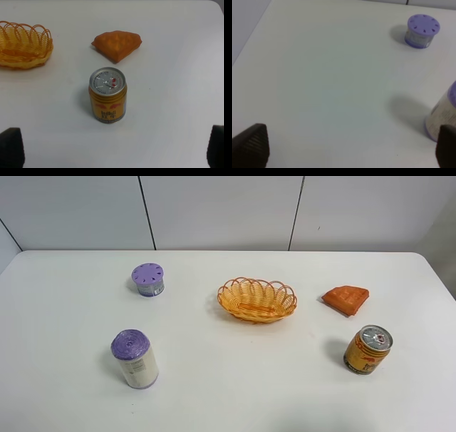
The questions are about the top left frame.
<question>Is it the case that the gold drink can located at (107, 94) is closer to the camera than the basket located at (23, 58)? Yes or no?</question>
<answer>yes</answer>
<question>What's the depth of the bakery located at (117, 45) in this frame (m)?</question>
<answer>roughly 0.488 meters</answer>
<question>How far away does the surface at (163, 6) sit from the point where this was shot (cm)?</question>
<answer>roughly 63.6 centimeters</answer>
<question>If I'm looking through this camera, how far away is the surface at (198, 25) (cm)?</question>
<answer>roughly 58.2 centimeters</answer>
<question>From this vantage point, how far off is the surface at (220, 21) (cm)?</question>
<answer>roughly 59.0 centimeters</answer>
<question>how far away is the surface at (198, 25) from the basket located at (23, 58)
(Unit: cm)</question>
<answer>roughly 44.1 centimeters</answer>
